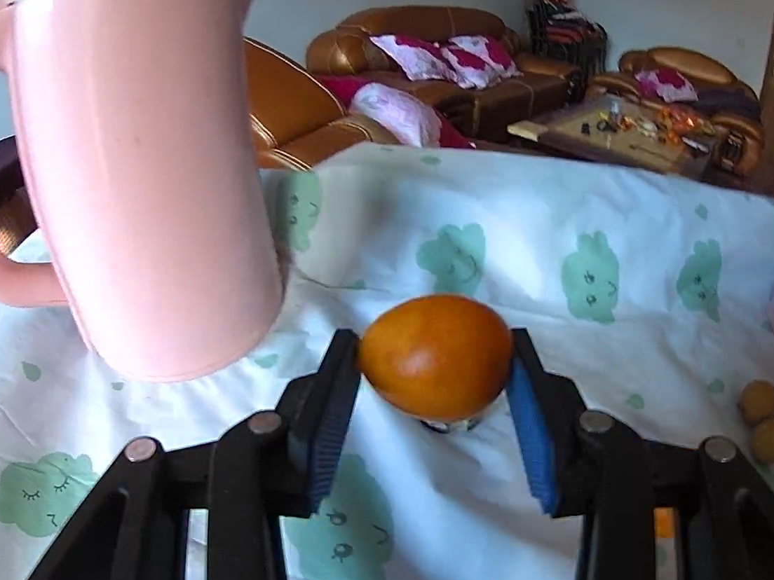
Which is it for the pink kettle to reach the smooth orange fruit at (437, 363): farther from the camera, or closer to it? closer
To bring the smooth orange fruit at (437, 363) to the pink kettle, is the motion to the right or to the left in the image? left
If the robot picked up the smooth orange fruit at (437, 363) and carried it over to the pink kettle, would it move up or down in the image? up
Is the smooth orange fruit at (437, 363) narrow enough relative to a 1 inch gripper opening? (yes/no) No
